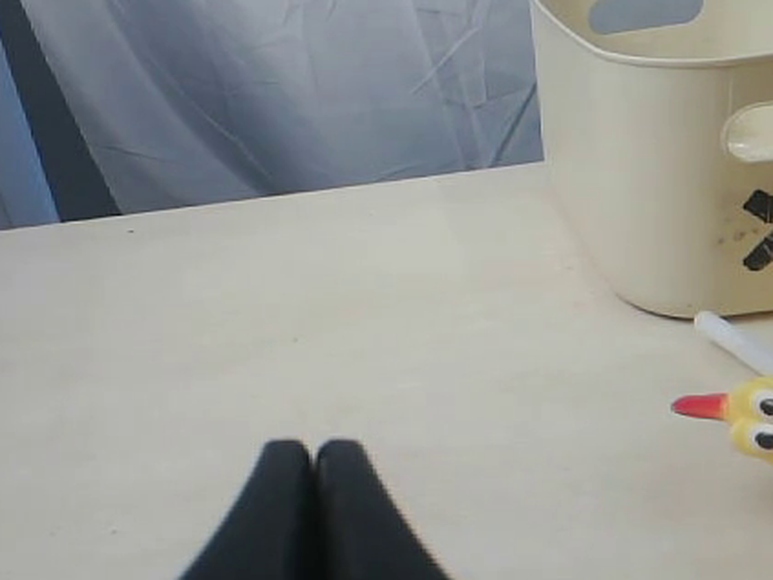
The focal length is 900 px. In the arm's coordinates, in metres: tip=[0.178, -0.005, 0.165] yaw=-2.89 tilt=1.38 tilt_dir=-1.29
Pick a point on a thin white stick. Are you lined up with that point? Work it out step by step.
Thin white stick: pixel (713, 326)
Where the gripper would land if lowered straight down: below the image
Offset right in the image ≈ 0.179 m
Offset up in the image ≈ 0.288 m
Image right, in the arm's axes = (cos(yaw), sin(yaw)) = (cos(-2.89), sin(-2.89)) = (-0.969, -0.249)
Image up, in the arm's axes = (-sin(yaw), cos(yaw)) = (0.249, -0.969)
Move = offset right × image right + offset up × image up = 0.179 × (-0.969, -0.249) + 0.288 × (0.249, -0.969) = (-0.102, -0.324) m
Target = tip + move = (0.178, -0.005) + (-0.102, -0.324) = (0.076, -0.329) m
Distance to move = √((-0.102)² + (-0.324)²) = 0.340 m
Lined up (within 0.02 m)? 0.340 ≥ 0.02, so no
